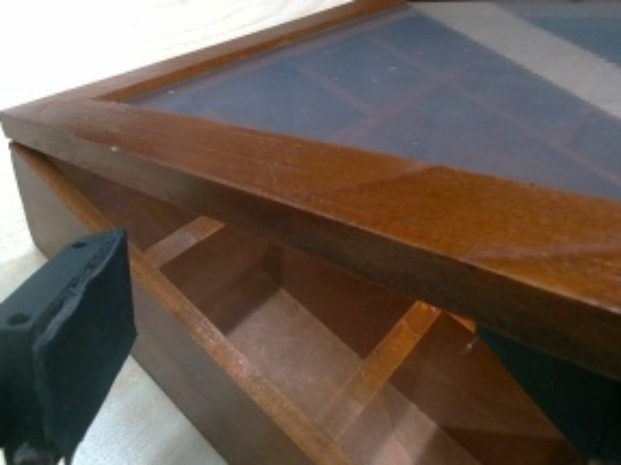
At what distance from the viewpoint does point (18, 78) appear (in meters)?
0.240

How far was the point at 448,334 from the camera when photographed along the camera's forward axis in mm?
153

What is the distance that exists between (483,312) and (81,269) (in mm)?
63

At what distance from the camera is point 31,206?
157 millimetres

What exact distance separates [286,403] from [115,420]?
71 millimetres

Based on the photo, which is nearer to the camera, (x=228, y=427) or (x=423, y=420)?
(x=228, y=427)

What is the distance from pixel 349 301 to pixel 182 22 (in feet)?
0.826

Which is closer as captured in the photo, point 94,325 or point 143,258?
point 94,325

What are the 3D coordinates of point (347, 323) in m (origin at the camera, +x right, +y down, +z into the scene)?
(0.013, 0.035, 0.183)

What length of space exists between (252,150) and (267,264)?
0.355 ft

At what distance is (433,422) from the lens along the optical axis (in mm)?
175

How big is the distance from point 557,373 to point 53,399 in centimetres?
7.4

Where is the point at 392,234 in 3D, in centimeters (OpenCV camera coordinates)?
(1.1, 0.0, 6.4)

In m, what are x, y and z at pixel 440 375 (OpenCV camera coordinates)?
(0.043, 0.048, 0.164)

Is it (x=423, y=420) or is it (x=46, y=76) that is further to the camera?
(x=46, y=76)

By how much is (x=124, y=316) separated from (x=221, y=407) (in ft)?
0.165

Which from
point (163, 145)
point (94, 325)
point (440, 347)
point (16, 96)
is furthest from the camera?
point (16, 96)

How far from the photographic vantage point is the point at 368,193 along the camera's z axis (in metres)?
0.075

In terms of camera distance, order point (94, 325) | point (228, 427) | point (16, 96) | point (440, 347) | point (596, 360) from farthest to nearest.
point (16, 96)
point (440, 347)
point (228, 427)
point (94, 325)
point (596, 360)

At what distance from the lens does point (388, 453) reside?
0.164m

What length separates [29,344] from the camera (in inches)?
2.41

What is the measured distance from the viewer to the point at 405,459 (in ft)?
0.538

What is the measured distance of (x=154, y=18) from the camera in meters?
0.319
